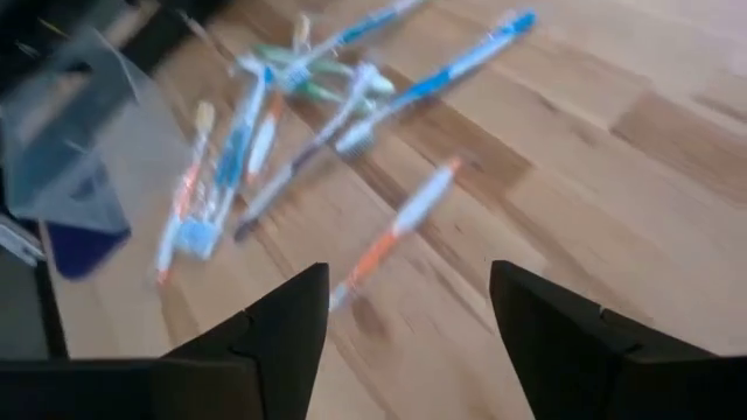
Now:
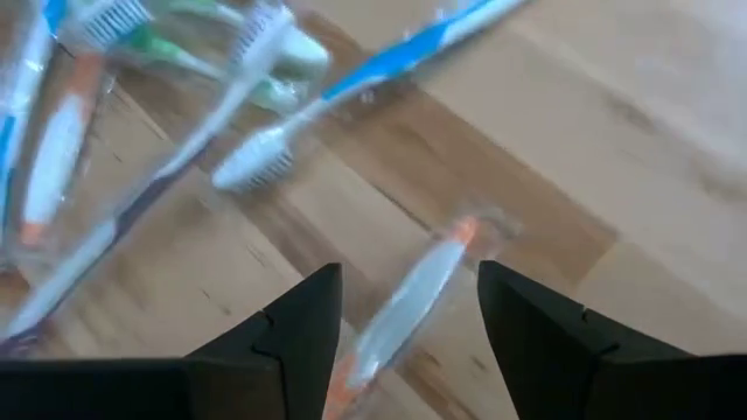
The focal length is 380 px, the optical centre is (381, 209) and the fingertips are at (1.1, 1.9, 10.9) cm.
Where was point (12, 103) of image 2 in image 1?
[248, 120]
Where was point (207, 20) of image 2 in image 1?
[336, 74]
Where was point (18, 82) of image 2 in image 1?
[251, 110]
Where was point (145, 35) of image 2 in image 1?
[306, 84]
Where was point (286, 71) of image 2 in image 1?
[372, 95]
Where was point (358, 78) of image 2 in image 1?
[407, 96]
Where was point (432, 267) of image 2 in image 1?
[434, 182]
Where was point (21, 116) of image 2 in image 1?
[251, 125]
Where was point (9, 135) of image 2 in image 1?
[245, 134]
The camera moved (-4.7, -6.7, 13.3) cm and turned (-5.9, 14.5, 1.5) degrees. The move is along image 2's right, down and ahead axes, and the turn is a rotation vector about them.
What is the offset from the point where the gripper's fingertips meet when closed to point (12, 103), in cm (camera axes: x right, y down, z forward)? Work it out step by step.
Same point in image 1: (248, 120)
Lens distortion: small
With the camera's turn undone = (248, 120) rotated by (5.9, -14.5, -1.5) degrees = (116, 67)
Shift in x = 116 - 12 = 104 px
Pixels from centre = 116 - 381 = -265 px
Depth = (focal length * move right - pixels from centre * move ahead) / shift = (380 * (-4.7) - (-265) * 13.3) / 104 = (-1786 - (-3524.5)) / 104 = 1738.5 / 104 = 16.7 cm
Right of the camera: about -16.4 cm
Down from the camera: about -4.7 cm
From the fingertips = (right, down, depth) - fingertips = (-16.4, -4.7, 16.7) - (1.1, 1.9, 10.9) = (-17.5, -6.6, 5.8) cm
If I closed now, would that point be between the fingertips? no
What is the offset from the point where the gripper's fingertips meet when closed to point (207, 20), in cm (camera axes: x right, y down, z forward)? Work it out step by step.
Same point in image 1: (336, 74)
Lens distortion: small, but the shift is too small to rely on once the turn is undone
Estimated depth: about 16.6 cm
Right of the camera: about -7.7 cm
Down from the camera: about -8.4 cm
From the fingertips = (right, down, depth) - fingertips = (-7.7, -8.4, 16.6) - (1.1, 1.9, 10.9) = (-8.8, -10.3, 5.7) cm
If I closed now, would that point be between the fingertips? no
